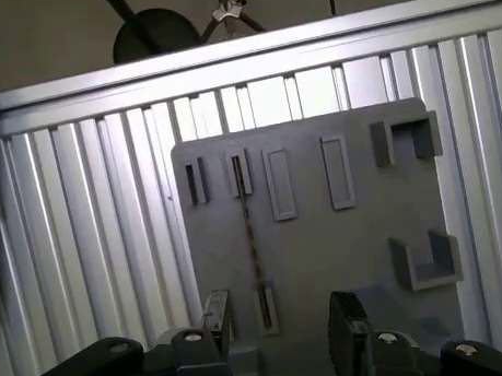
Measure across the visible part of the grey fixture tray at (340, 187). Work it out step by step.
Real size ≈ 20.3 cm
Edge pixels: (195, 273), (443, 224)
Size in the image = √((443 − 195)² + (273 − 224)²) = 253 px
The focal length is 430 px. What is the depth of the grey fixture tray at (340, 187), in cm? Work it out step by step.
Distance = focal length × real size / size in the image = 430 × 20.3 / 253 = 34.5 cm
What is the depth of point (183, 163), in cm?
33.1
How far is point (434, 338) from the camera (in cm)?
32.4
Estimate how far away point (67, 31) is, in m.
1.09
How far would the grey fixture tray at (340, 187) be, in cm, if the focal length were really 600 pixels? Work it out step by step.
Distance = focal length × real size / size in the image = 600 × 20.3 / 253 = 48.1 cm
